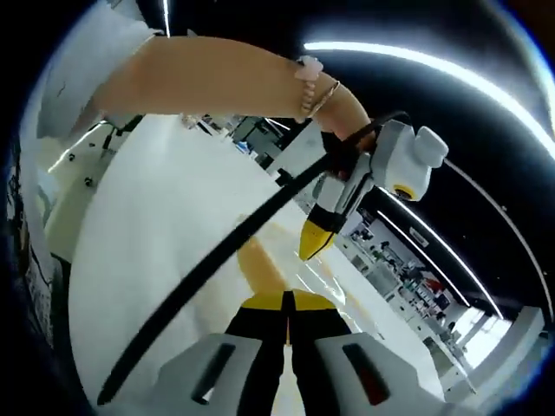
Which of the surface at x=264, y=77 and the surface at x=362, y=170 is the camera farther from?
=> the surface at x=362, y=170
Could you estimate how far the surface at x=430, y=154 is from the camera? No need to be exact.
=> 13cm
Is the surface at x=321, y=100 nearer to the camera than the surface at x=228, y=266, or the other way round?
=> the surface at x=321, y=100
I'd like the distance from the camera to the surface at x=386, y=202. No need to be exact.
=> 442cm
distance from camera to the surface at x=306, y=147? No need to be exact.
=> 353cm
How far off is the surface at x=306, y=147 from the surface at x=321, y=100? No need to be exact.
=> 359cm
